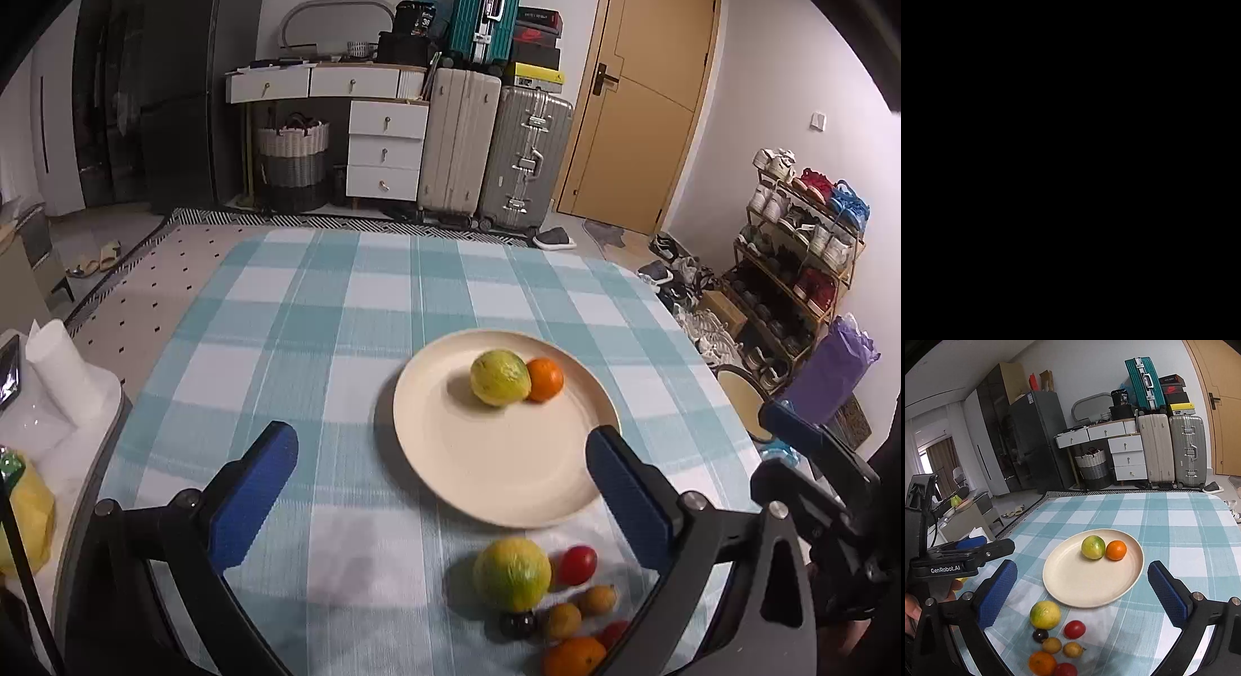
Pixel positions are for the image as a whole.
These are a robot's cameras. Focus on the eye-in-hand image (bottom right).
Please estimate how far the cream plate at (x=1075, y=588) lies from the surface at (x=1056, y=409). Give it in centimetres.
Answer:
~217.8 cm
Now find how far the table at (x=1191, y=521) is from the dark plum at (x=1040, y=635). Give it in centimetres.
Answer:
~39.7 cm
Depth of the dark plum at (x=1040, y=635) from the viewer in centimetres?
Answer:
~17.2 cm
